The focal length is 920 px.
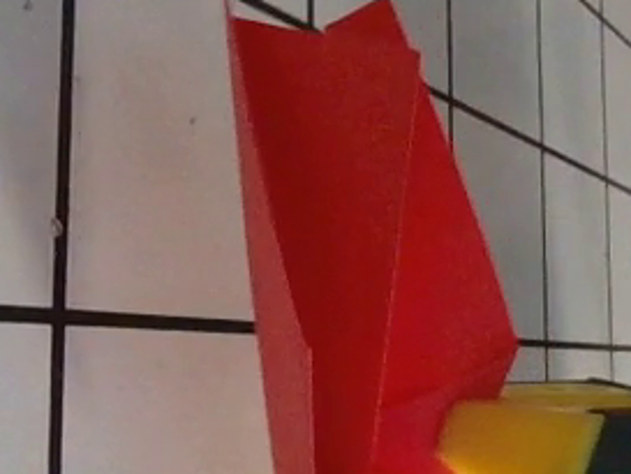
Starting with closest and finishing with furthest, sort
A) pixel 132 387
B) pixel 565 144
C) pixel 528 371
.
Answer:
pixel 132 387 → pixel 528 371 → pixel 565 144

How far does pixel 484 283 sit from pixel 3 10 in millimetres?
133

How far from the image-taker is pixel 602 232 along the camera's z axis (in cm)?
53.7

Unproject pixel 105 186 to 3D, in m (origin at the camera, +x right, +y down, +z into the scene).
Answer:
(-0.053, -0.013, 0.230)

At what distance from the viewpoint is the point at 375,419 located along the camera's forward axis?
7.55 inches

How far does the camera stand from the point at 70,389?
0.706 ft

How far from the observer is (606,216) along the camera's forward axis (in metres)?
0.543

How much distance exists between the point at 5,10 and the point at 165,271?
0.076 metres

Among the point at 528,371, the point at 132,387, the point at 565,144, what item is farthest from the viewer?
the point at 565,144

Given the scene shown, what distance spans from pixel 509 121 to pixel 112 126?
25.1cm

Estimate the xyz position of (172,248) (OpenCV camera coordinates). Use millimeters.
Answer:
(-39, 3, 247)

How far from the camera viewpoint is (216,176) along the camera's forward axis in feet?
0.867

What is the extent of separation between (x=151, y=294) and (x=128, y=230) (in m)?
0.018

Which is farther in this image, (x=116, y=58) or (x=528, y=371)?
(x=528, y=371)

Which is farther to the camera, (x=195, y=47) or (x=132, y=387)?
(x=195, y=47)

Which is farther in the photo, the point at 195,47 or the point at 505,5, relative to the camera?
the point at 505,5

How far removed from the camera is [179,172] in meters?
0.252

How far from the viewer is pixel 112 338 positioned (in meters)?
0.227

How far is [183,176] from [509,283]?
0.706 ft

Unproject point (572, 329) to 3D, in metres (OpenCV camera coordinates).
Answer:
(0.136, 0.049, 0.484)

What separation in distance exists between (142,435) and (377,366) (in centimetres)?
7.5

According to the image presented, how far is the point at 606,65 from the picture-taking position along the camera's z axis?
567 mm

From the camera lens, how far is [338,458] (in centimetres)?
19.5
